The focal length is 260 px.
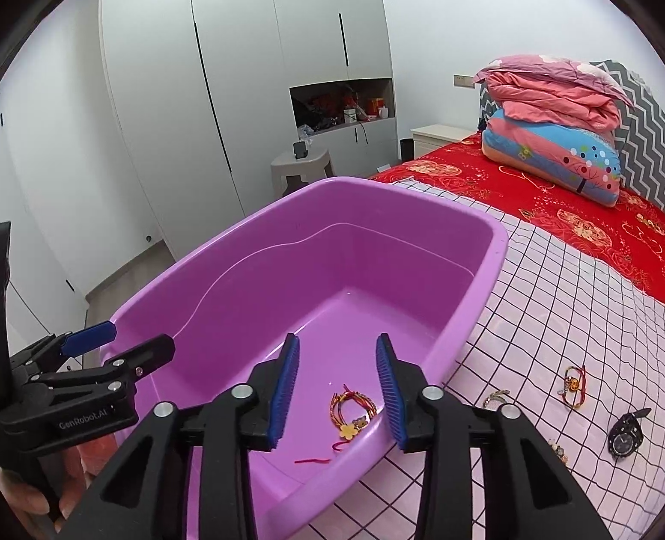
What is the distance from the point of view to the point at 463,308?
0.487ft

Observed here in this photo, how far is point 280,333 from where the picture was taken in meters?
0.369

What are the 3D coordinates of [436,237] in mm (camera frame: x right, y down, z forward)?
(116, -37, 278)

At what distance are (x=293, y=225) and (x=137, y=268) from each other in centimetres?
196.5

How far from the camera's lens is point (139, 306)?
0.691ft

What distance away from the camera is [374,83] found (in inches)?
74.74

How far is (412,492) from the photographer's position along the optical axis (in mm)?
193

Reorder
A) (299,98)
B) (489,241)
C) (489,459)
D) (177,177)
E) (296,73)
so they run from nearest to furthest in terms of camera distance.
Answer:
(489,459), (489,241), (177,177), (296,73), (299,98)

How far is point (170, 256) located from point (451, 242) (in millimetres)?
1916

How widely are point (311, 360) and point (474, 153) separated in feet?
3.709

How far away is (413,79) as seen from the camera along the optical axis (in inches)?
65.74

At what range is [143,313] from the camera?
8.45 inches

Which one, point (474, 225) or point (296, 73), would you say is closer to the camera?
point (474, 225)

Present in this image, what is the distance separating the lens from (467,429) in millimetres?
61

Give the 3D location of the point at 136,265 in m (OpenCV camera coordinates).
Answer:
(-1.549, -0.055, 1.663)

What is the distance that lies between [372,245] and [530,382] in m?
0.297

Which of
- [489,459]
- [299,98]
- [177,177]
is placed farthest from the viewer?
[299,98]

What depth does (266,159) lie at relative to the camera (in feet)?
4.933

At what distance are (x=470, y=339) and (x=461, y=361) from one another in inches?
1.62

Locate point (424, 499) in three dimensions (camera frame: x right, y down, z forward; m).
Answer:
(0.024, 0.059, 0.046)

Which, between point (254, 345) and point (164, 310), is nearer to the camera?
point (164, 310)

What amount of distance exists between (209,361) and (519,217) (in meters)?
0.748

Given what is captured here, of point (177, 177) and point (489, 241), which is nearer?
point (489, 241)
